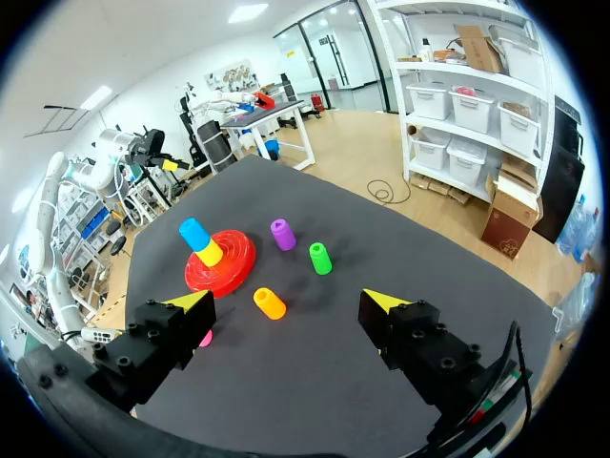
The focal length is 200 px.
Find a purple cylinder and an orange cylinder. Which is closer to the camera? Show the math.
Purple cylinder: at (280, 229), depth ≈ 36.4 cm
Orange cylinder: at (272, 305), depth ≈ 26.6 cm
Depths: 26.6 < 36.4
Closer to the camera: orange cylinder
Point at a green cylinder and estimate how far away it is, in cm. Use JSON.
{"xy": [322, 266], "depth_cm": 31.3}
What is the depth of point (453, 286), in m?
0.219
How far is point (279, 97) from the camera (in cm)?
304.3
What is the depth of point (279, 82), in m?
3.329
